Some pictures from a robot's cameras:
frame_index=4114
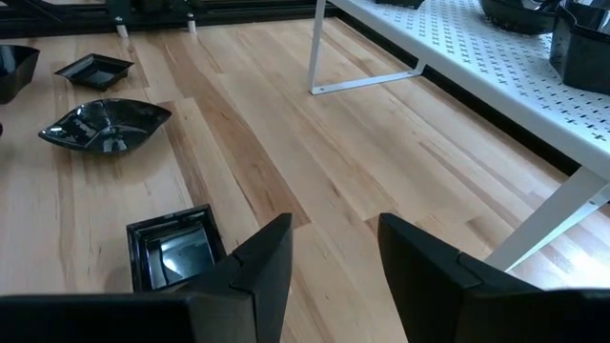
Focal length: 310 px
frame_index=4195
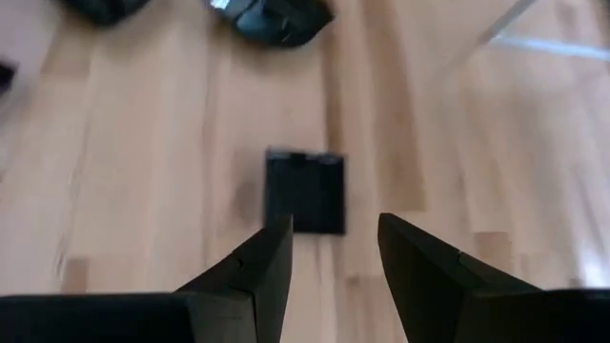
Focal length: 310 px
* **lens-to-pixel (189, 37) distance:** 25.7 cm
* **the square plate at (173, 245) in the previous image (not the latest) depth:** 23.6 cm
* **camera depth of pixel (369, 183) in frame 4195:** 26.0 cm
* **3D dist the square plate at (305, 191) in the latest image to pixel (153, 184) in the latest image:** 10.9 cm
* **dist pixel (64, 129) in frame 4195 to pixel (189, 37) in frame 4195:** 11.7 cm
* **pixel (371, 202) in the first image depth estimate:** 30.1 cm
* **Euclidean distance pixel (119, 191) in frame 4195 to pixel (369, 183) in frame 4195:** 18.8 cm
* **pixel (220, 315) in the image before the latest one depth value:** 4.2 cm
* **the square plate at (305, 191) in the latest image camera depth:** 23.4 cm
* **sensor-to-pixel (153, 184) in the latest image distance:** 22.0 cm
